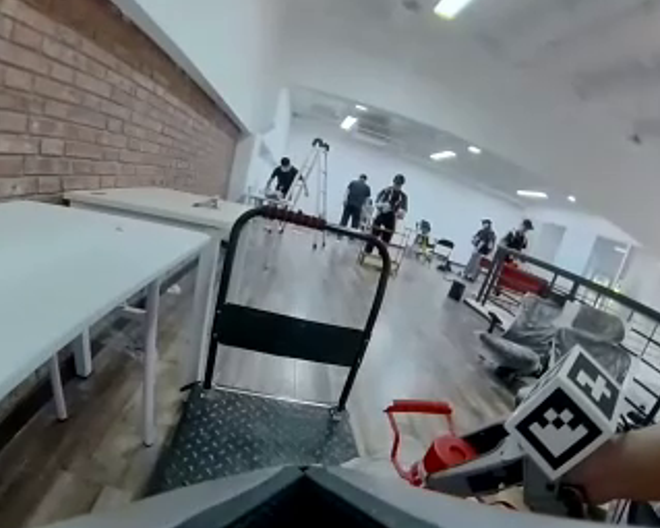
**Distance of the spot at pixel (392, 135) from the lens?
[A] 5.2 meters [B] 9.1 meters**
[A]

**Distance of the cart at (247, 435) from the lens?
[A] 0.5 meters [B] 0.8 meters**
[B]

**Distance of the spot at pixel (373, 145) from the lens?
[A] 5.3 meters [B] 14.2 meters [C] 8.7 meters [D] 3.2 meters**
[A]

